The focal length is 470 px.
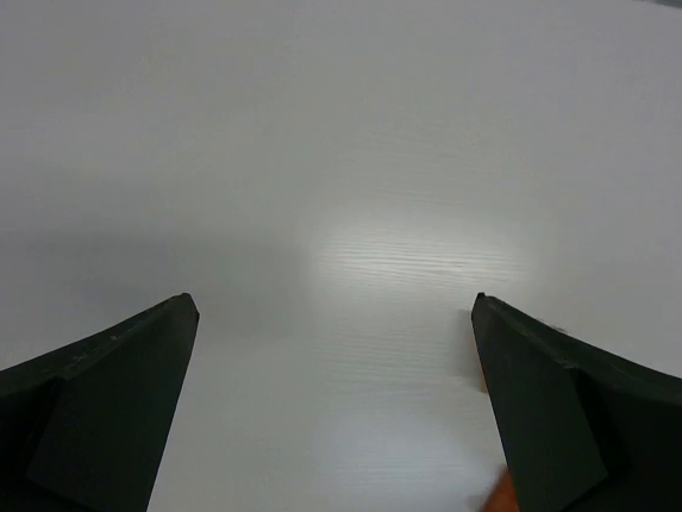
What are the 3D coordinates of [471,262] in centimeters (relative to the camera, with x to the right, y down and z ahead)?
(12.2, 0.6, 43.1)

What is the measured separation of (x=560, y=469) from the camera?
87 millimetres

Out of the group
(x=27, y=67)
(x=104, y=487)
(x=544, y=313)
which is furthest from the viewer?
(x=544, y=313)

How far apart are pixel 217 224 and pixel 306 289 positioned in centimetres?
9.4

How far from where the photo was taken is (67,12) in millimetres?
377

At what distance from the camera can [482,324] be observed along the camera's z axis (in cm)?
13.6

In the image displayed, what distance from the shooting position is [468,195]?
1.409 ft

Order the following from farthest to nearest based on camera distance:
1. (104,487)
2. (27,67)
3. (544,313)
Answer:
(544,313), (27,67), (104,487)

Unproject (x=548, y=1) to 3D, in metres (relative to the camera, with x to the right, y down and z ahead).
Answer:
(0.201, -0.246, 0.438)

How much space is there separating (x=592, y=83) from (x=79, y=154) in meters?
0.473

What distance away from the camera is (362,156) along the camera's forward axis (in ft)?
1.360

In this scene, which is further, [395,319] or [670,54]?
[670,54]

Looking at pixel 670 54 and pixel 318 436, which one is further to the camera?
pixel 670 54

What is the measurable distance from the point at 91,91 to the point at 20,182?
92 millimetres

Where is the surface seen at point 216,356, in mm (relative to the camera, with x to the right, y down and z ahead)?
(-106, 85, 399)

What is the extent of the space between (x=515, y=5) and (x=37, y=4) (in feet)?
1.368

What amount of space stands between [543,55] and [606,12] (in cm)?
8.4

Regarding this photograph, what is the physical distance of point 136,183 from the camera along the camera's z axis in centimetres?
38.7

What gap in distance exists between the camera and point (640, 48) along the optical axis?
1.488 feet

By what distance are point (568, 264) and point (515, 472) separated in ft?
1.254

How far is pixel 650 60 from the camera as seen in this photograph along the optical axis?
1.494 feet

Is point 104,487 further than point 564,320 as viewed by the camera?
No

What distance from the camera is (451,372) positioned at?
431mm
